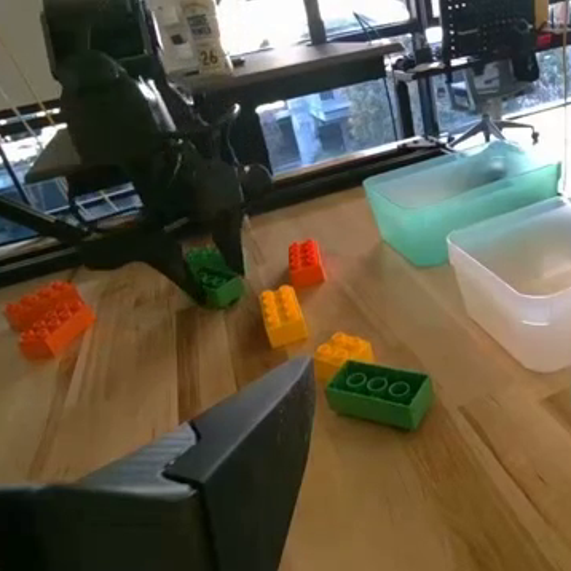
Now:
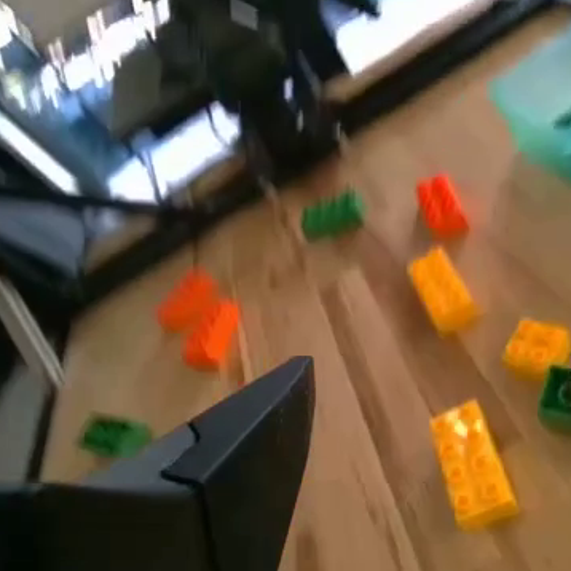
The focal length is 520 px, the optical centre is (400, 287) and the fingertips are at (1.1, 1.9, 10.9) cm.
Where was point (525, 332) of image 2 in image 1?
[336, 340]
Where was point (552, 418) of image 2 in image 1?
[334, 395]
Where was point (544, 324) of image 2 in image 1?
[353, 336]
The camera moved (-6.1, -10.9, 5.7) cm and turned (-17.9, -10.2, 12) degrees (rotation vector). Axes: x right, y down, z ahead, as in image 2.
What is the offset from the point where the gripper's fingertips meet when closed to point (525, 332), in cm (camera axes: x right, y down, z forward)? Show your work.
Same point in image 1: (336, 340)
Lens distortion: small
With the camera's turn undone = (336, 340) rotated by (17.9, 10.2, -12) degrees = (424, 179)
Disparity in y = 179 - 332 = -153 px
Pixels from centre = 179 - 287 = -108 px
Depth = (focal length * move down - pixels from centre * move ahead) / disparity = (520 * (-10.9) - (-108) * 5.7) / (-153) = (-5668 - (-615.6)) / (-153) = -5052.4 / (-153) = 33.0 cm
Right of the camera = (x - centre x) * depth / focal length = (525 - 400) * 33.0 / 520 = 7.9 cm
Down from the camera = (y - centre y) * depth / focal length = (332 - 287) * 33.0 / 520 = 2.9 cm
From the fingertips = (right, down, depth) - fingertips = (7.9, 2.9, 33.0) - (1.1, 1.9, 10.9) = (6.8, 1.0, 22.1) cm
Would the fingertips close on that exact spot? no
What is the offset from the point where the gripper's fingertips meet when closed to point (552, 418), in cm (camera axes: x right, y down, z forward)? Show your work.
Same point in image 1: (334, 395)
Lens distortion: small
With the camera's turn undone = (334, 395) rotated by (17.9, 10.2, -12) degrees = (434, 233)
Disparity in y = 233 - 418 = -185 px
Pixels from centre = 233 - 287 = -54 px
Depth = (focal length * move down - pixels from centre * move ahead) / disparity = (520 * (-10.9) - (-54) * 5.7) / (-185) = (-5668 - (-307.8)) / (-185) = -5360.2 / (-185) = 29.0 cm
Right of the camera = (x - centre x) * depth / focal length = (552 - 400) * 29.0 / 520 = 8.5 cm
Down from the camera = (y - centre y) * depth / focal length = (418 - 287) * 29.0 / 520 = 7.3 cm
From the fingertips = (right, down, depth) - fingertips = (8.5, 7.3, 29.0) - (1.1, 1.9, 10.9) = (7.4, 5.4, 18.1) cm
Would the fingertips close on that exact spot? no
